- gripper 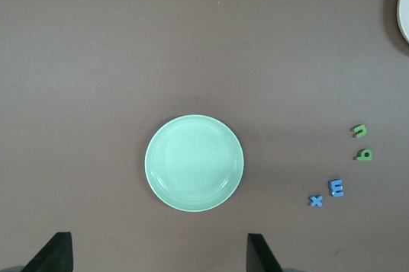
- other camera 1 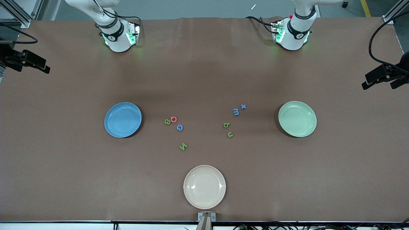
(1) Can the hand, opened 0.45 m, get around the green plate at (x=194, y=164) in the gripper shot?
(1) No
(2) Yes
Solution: 2
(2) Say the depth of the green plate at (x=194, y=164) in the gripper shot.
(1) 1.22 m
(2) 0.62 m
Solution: 2
